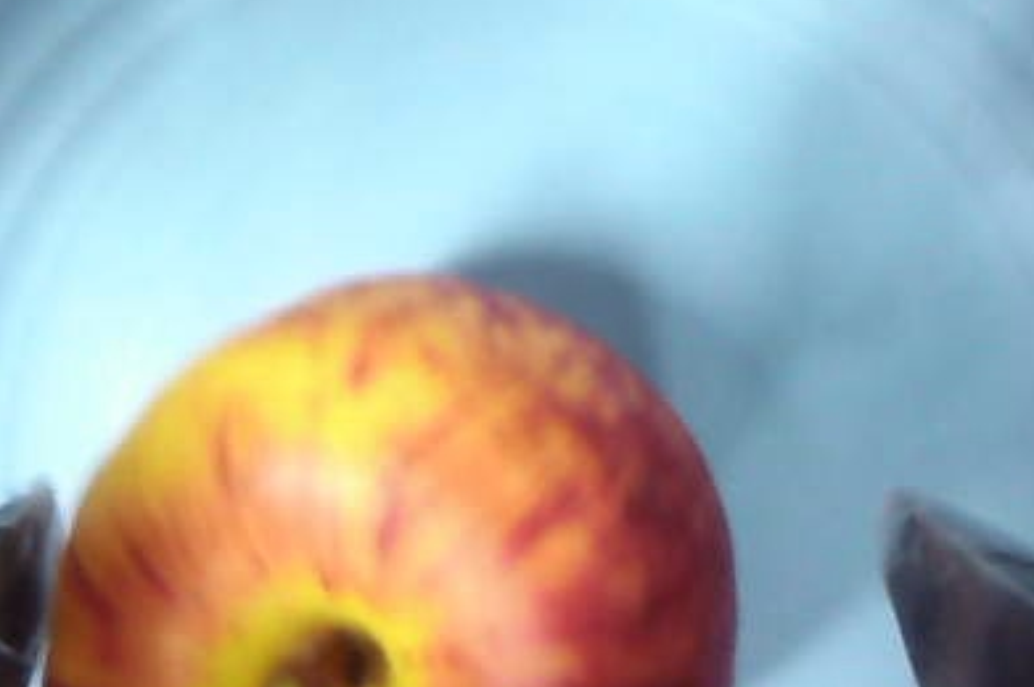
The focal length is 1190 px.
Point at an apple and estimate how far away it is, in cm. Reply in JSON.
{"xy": [397, 585], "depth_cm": 9.8}
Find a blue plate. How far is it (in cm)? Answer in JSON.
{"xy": [638, 11], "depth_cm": 15.7}
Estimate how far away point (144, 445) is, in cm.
10.8
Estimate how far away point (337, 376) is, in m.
0.101
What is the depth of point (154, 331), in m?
0.167
